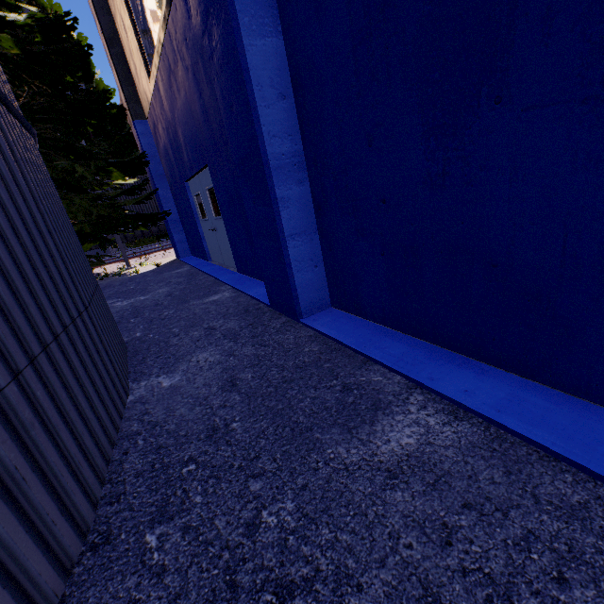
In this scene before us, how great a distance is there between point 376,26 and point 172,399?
3.46 metres

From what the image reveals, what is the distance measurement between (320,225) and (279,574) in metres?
3.16

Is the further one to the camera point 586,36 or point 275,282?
point 275,282

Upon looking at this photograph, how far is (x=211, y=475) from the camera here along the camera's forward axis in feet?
6.34

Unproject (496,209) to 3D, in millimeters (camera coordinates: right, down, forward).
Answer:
(1224, -584, 1897)

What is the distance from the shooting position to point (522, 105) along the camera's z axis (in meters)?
1.62

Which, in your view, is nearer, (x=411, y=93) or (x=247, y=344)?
(x=411, y=93)

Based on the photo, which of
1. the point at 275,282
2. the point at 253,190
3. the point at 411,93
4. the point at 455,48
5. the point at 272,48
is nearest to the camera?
the point at 455,48

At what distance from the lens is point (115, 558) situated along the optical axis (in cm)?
156

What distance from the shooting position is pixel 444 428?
6.25 ft

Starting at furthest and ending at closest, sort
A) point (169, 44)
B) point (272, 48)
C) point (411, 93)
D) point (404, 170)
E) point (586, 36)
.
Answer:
1. point (169, 44)
2. point (272, 48)
3. point (404, 170)
4. point (411, 93)
5. point (586, 36)

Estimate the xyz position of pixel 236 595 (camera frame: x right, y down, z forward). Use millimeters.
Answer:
(-284, 1272, 1307)

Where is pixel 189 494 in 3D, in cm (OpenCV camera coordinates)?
(-68, 117, 183)

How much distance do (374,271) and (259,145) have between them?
1820 millimetres

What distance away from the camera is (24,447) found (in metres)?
1.46

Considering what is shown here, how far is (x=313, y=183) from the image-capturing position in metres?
3.48

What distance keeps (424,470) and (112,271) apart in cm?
1455

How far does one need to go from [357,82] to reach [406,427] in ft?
8.82

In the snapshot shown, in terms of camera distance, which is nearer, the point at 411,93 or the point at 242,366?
the point at 411,93

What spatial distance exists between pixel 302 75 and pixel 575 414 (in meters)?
3.56

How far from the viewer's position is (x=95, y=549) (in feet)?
5.33

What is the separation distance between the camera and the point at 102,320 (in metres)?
3.21

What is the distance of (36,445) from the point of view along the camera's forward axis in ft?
5.02
